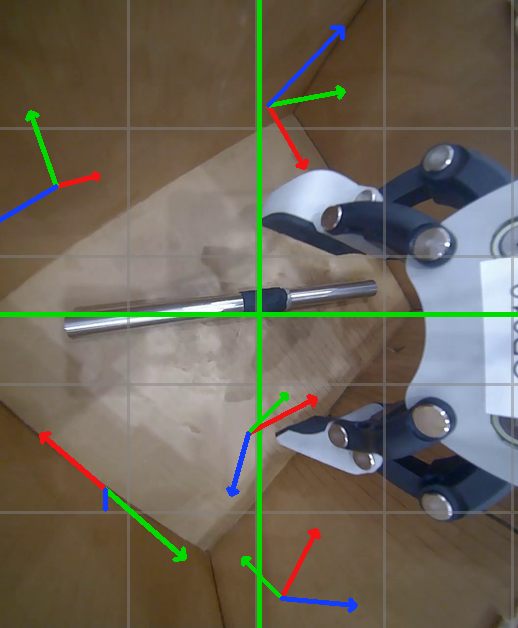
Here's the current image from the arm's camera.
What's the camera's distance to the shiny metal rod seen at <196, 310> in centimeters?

15.7

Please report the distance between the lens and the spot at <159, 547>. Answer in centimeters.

13.8

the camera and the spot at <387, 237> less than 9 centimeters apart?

Yes.

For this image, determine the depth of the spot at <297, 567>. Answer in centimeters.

13.4

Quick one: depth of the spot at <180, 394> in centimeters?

16.6

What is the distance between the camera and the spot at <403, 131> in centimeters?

15.1

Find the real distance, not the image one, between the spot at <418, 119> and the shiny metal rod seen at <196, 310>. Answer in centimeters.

18.5

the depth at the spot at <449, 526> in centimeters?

10.8

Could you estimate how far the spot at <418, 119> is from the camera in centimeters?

14.0

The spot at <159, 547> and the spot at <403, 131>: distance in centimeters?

31.2

